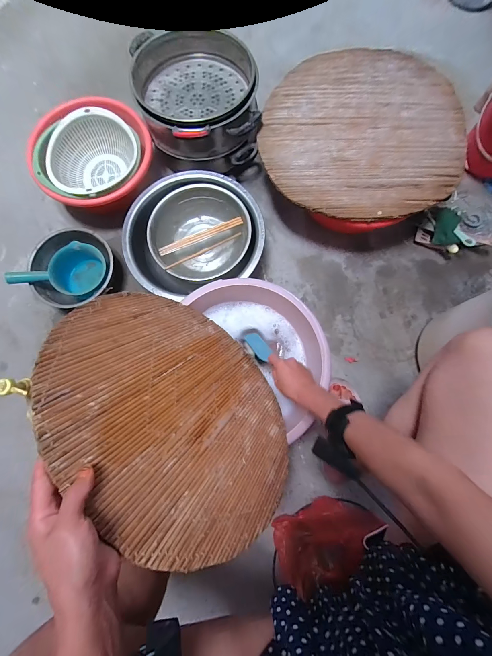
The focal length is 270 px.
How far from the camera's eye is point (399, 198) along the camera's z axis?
65.3cm

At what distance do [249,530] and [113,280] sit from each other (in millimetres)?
663

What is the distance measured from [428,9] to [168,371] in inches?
59.19

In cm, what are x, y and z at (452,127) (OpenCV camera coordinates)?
(52.7, -51.3, 69.9)

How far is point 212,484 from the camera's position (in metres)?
0.373

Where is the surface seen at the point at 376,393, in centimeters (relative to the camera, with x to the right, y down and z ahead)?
(34.1, 17.1, 71.2)

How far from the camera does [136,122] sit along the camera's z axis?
76.3cm

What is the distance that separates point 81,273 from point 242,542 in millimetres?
758

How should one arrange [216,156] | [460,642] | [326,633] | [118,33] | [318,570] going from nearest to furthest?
[460,642]
[326,633]
[318,570]
[216,156]
[118,33]

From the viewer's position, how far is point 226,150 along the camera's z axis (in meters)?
0.770

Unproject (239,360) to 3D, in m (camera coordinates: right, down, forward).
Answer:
(-0.014, 0.072, 0.596)

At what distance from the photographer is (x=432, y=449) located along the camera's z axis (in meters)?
0.388

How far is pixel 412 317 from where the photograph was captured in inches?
29.40

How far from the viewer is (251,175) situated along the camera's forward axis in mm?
835

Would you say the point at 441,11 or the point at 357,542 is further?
the point at 441,11

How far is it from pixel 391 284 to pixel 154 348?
65.4cm

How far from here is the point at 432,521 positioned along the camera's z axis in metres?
0.261

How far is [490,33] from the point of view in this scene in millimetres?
903

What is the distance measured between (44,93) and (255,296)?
104.0 centimetres

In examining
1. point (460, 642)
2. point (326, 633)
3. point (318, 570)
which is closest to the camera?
point (460, 642)

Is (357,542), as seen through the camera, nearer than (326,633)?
No

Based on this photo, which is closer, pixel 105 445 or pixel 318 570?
pixel 105 445

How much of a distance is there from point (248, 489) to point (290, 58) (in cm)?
131.1
